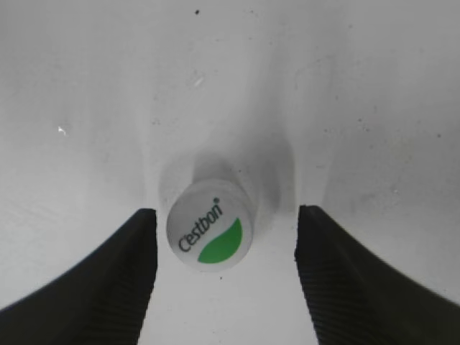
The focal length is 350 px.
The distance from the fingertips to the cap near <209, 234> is 0.7 centimetres.
